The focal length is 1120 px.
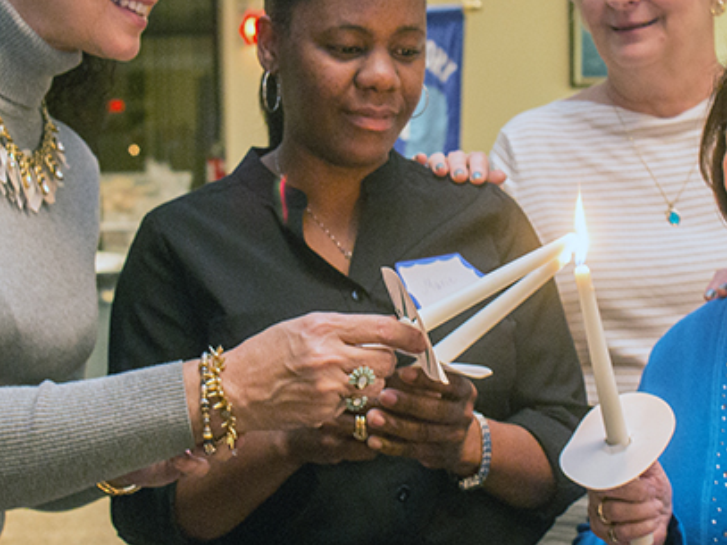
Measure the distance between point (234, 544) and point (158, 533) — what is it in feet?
0.33

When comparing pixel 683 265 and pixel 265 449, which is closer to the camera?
pixel 265 449

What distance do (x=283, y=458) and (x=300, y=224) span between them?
33 centimetres

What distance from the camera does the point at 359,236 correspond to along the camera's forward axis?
152cm

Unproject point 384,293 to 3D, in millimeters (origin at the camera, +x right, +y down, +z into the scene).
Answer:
(29, 28, 1483)

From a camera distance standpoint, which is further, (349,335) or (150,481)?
(150,481)

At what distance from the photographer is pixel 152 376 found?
1.10 m

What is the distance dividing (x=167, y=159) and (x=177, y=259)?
783cm

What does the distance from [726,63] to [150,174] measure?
642cm

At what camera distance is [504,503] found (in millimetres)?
1482

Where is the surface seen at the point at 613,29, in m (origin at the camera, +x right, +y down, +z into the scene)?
(0.45, -0.44, 1.98)

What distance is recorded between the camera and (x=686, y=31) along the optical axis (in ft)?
6.40

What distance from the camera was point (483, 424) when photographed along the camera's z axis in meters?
1.39

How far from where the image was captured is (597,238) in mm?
1900

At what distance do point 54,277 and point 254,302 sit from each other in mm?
257

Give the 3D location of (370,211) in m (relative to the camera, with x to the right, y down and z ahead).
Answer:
(0.01, -0.08, 1.54)

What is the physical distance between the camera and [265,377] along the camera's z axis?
1081 millimetres

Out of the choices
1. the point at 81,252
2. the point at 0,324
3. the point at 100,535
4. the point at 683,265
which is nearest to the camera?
the point at 0,324

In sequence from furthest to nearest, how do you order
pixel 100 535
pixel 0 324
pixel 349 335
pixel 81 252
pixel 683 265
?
pixel 100 535, pixel 683 265, pixel 81 252, pixel 0 324, pixel 349 335

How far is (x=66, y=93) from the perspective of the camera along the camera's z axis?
5.58ft

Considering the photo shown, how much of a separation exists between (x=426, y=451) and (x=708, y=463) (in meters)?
0.41

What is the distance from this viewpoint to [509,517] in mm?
1495

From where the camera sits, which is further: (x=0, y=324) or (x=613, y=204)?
(x=613, y=204)
